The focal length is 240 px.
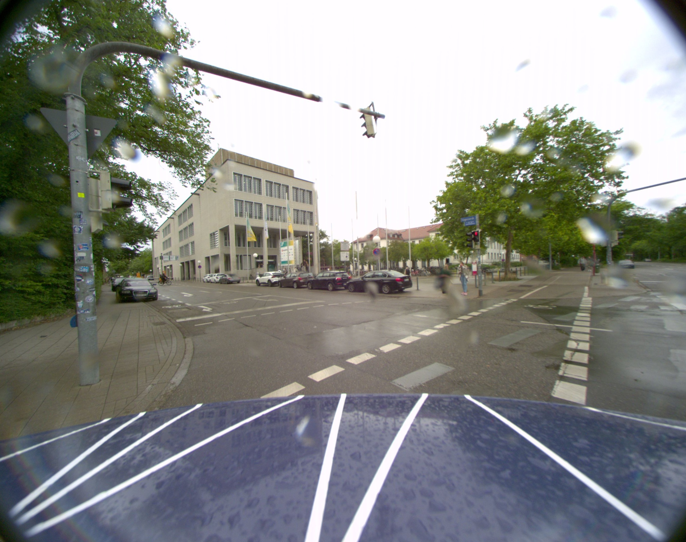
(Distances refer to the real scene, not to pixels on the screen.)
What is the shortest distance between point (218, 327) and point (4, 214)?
899cm

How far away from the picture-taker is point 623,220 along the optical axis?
58.0m

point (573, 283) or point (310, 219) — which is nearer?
point (573, 283)

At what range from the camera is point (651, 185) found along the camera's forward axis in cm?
1328

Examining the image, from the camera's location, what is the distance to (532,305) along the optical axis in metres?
8.79

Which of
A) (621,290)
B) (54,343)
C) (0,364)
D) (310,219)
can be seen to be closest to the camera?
(0,364)

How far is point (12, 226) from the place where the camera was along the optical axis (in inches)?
340

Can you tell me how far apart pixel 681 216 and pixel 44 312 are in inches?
3988

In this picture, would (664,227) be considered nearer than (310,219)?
No

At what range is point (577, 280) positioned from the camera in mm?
16792

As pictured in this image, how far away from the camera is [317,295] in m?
16.2

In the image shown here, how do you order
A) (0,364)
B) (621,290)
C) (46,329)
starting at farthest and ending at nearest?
(621,290) → (46,329) → (0,364)

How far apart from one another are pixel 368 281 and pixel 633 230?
90.6 meters

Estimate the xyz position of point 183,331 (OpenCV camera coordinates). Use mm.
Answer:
(-5086, 1815, 7617)

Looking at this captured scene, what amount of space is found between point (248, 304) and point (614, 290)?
18.7 m

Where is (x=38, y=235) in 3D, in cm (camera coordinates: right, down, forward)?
(-1173, -145, 924)

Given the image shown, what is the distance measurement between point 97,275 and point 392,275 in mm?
17795

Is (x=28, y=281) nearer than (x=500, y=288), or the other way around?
(x=28, y=281)

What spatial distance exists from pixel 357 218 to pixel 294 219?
31.1m

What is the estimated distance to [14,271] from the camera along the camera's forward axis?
790cm

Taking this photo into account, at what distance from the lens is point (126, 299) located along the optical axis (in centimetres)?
1426

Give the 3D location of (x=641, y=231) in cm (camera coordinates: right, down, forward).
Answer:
(7036, -1002, 5702)

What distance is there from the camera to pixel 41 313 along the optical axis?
844 cm
